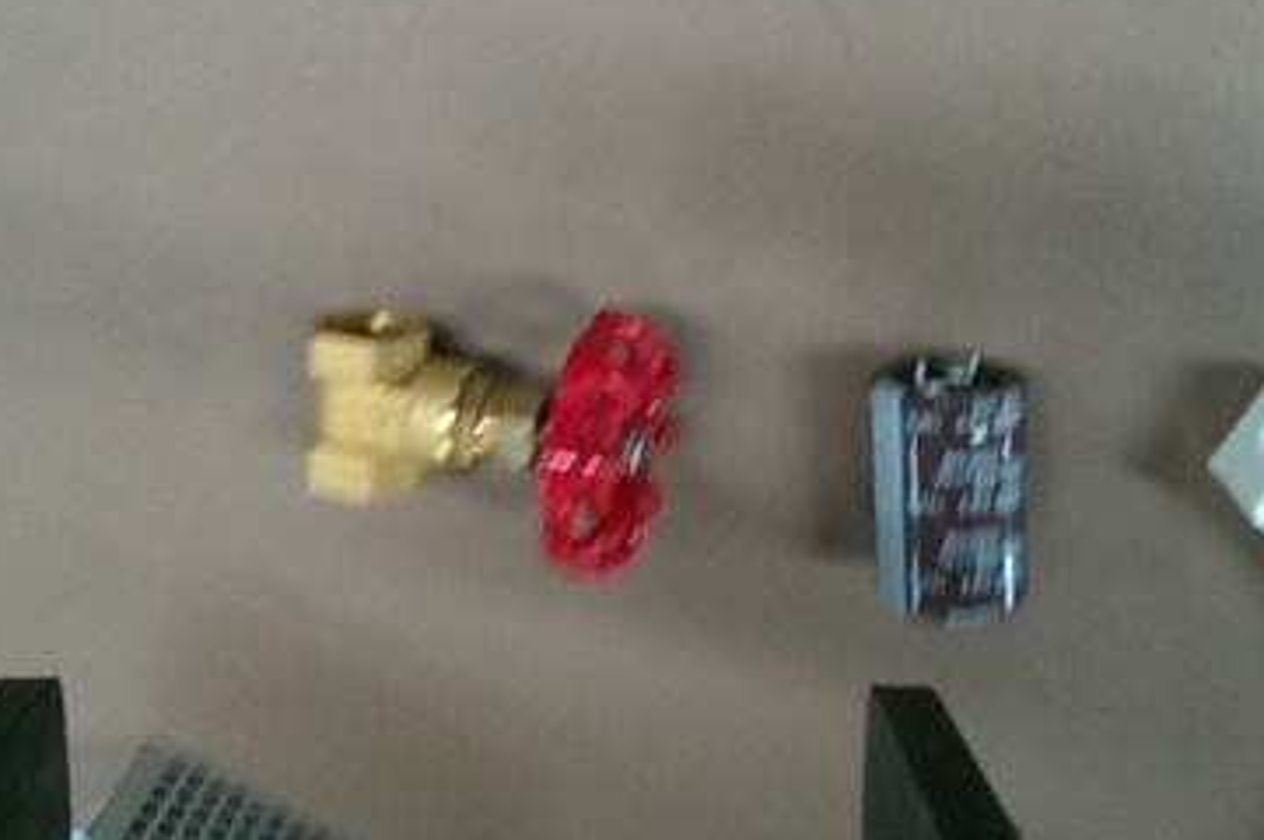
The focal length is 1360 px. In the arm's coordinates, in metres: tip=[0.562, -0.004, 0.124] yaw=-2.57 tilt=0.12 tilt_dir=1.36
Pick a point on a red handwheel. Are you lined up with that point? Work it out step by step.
Red handwheel: at (603, 432)
Where the gripper would land: (532, 509)
Gap right in the picture ≈ 0.013 m
Gap up in the picture ≈ 0.013 m
Picture right, in the arm's axes = (cos(yaw), sin(yaw)) = (cos(-2.57), sin(-2.57)) = (-0.841, -0.541)
Picture up, in the arm's axes = (-sin(yaw), cos(yaw)) = (0.541, -0.841)
Move = gap right * picture right + gap up * picture up = 0.013 * (-0.841, -0.541) + 0.013 * (0.541, -0.841) = (-0.004, -0.018) m
New position = tip + move = (0.562, -0.004) + (-0.004, -0.018) = (0.558, -0.022) m
Length of the move = sqrt((-0.004)^2 + (-0.018)^2) = 0.018 m
Lined up (within 0.02 m)? 0.018 < 0.02, so yes
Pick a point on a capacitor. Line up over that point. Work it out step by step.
Capacitor: at (947, 407)
Where the gripper would land: (532, 509)
Gap right in the picture ≈ 0.077 m
Gap up in the picture ≈ 0.013 m
Picture right, in the arm's axes = (cos(yaw), sin(yaw)) = (cos(-2.57), sin(-2.57)) = (-0.841, -0.541)
Picture up, in the arm's axes = (-sin(yaw), cos(yaw)) = (0.541, -0.841)
Move = gap right * picture right + gap up * picture up = 0.077 * (-0.841, -0.541) + 0.013 * (0.541, -0.841) = (-0.058, -0.053) m
New position = tip + move = (0.562, -0.004) + (-0.058, -0.053) = (0.504, -0.057) m
Length of the move = sqrt((-0.058)^2 + (-0.053)^2) = 0.079 m
Lined up before the move (within 0.02 m)? 0.079 >= 0.02, so no
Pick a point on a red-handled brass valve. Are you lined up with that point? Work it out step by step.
Red-handled brass valve: at (404, 407)
Where the gripper would land: (532, 509)
Gap right in the picture ≈ -0.027 m
Gap up in the picture ≈ 0.012 m
Picture right, in the arm's axes = (cos(yaw), sin(yaw)) = (cos(-2.57), sin(-2.57)) = (-0.841, -0.541)
Picture up, in the arm's axes = (-sin(yaw), cos(yaw)) = (0.541, -0.841)
Move = gap right * picture right + gap up * picture up = -0.027 * (-0.841, -0.541) + 0.012 * (0.541, -0.841) = (0.029, 0.005) m
New position = tip + move = (0.562, -0.004) + (0.029, 0.005) = (0.591, 0.001) m
Length of the move = sqrt(0.029^2 + 0.005^2) = 0.029 m
Lined up (within 0.02 m)? 0.029 >= 0.02, so no
